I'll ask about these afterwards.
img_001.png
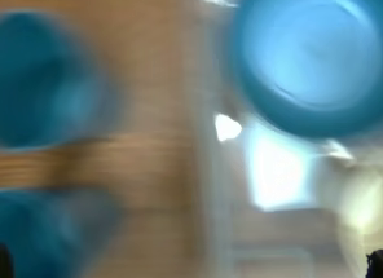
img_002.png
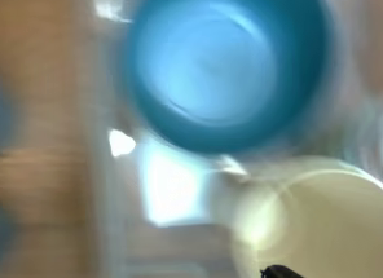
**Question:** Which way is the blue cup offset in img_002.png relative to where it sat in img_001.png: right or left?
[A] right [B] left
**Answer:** B

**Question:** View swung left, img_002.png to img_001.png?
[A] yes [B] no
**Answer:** A

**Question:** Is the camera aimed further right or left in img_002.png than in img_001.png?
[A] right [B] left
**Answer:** A

